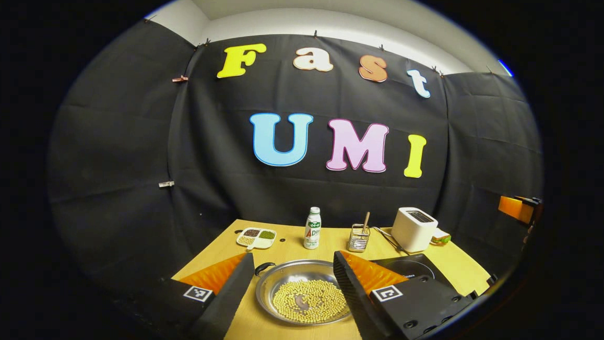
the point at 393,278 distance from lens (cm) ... 8
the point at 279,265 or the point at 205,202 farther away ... point at 205,202
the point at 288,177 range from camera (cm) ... 88
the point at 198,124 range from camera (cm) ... 78
